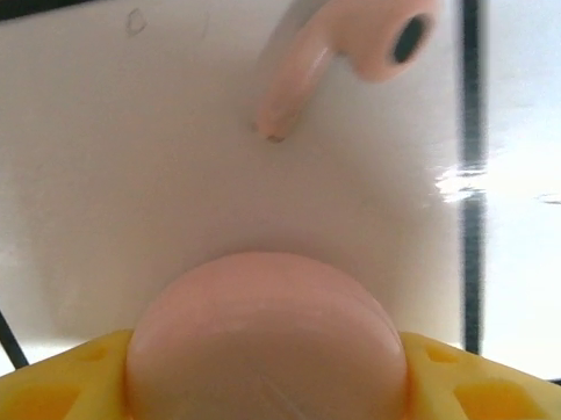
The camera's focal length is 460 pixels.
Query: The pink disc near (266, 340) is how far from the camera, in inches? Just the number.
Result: 2.7
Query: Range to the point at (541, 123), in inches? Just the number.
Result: 3.2
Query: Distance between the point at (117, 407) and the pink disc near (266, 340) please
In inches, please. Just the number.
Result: 1.1
